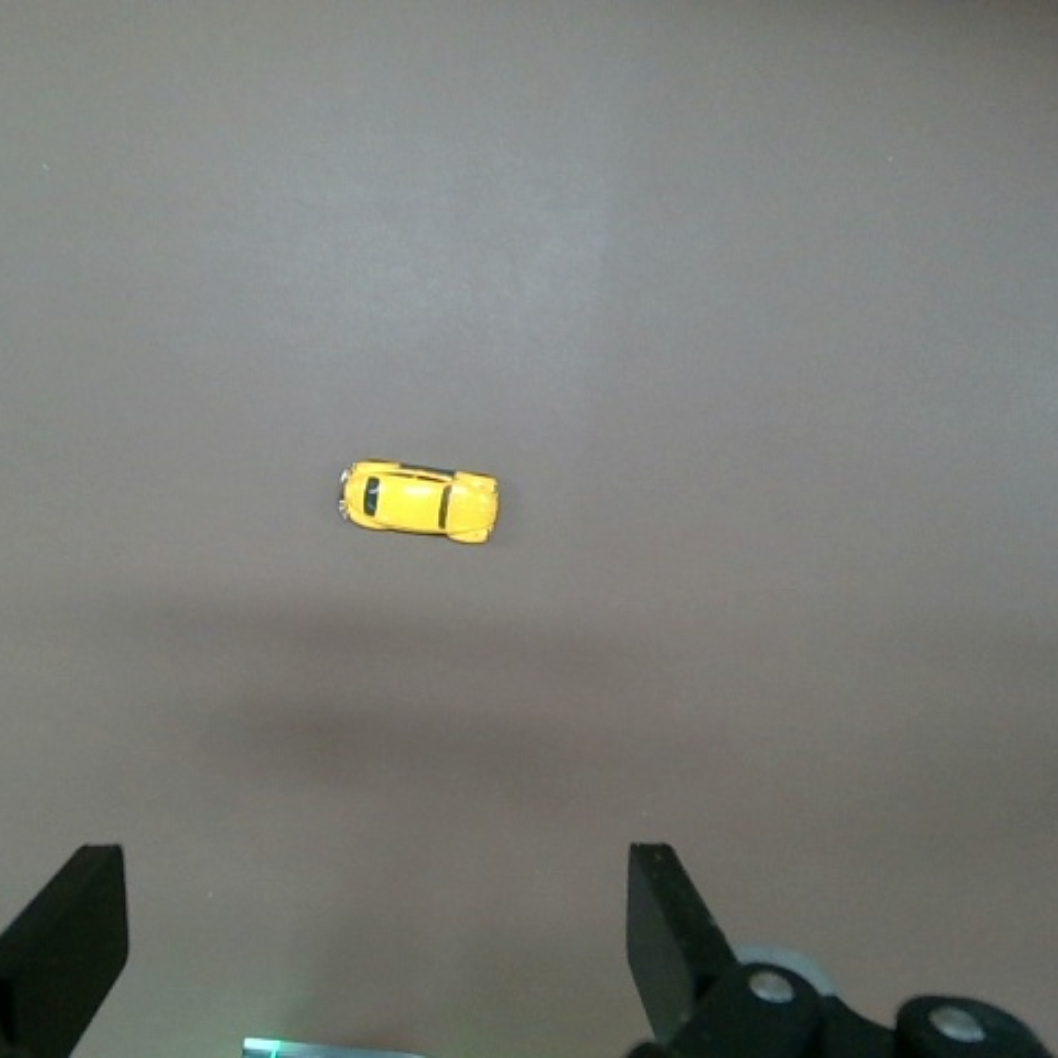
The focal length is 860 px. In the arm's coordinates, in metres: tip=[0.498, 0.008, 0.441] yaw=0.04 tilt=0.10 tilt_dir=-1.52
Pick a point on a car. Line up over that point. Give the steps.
Car: pixel (419, 499)
Where the gripper would land: (416, 517)
Gap right in the image ~ 0.002 m
Gap up in the image ~ 0.012 m
Image right, in the arm's axes = (cos(yaw), sin(yaw)) = (cos(0.04), sin(0.04)) = (0.999, 0.040)
Image up, in the arm's axes = (-sin(yaw), cos(yaw)) = (-0.040, 0.999)
Move = gap right * image right + gap up * image up = 0.002 * (0.999, 0.040) + 0.012 * (-0.040, 0.999) = (0.002, 0.012) m
Target = tip + move = (0.498, 0.008) + (0.002, 0.012) = (0.500, 0.020) m
Distance to move = sqrt(0.002**2 + 0.012**2) = 0.012 m
Lined up before moving (within 0.02 m)? 0.012 < 0.02, so yes
